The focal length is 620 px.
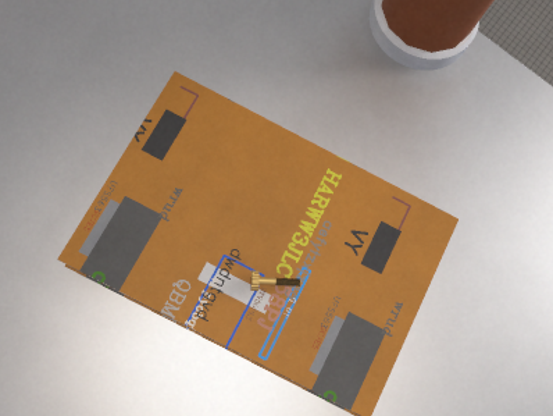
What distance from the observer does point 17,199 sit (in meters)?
0.46

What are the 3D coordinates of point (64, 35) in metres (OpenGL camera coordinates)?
(-0.165, 0.133, -0.504)

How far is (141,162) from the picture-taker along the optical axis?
45.5 cm

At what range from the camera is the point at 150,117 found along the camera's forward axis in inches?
18.36

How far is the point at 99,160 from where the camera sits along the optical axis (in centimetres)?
47.6

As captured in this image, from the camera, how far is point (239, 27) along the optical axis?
0.52 metres

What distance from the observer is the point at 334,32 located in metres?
0.53

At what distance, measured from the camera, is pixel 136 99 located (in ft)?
1.62

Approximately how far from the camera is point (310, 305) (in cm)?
43.5

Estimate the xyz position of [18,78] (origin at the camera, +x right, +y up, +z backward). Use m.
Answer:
(-0.196, 0.097, -0.489)

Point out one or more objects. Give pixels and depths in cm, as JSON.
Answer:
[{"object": "bolt", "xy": [271, 281], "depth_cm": 42.7}, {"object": "book", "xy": [271, 219], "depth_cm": 45.2}]
